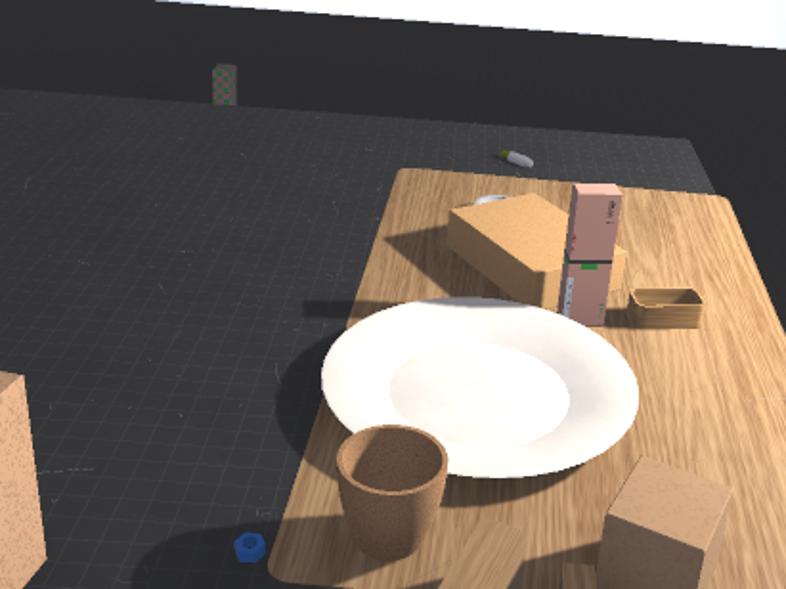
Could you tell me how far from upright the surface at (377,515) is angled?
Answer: 7°
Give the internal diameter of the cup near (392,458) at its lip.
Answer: 0.061 meters
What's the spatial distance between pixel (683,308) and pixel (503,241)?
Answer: 0.174 meters
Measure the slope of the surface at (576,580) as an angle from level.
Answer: 1°
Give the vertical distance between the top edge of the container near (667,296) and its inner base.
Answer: 0.022 meters
